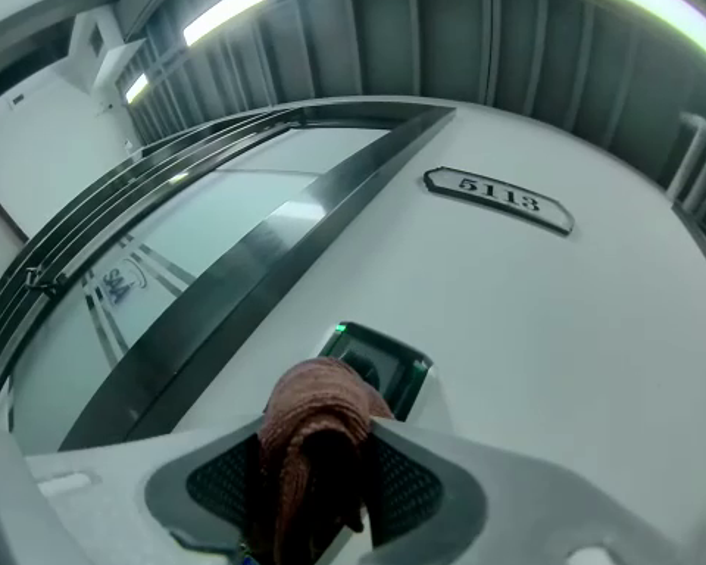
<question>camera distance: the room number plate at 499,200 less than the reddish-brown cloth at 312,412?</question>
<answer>No</answer>
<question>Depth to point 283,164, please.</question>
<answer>Roughly 68.0 centimetres.</answer>
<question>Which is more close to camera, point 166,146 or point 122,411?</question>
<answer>That's point 122,411.</answer>
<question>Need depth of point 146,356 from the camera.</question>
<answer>Depth: 14.1 centimetres.</answer>
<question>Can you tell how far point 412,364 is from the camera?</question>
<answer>Its depth is about 14.1 centimetres.</answer>
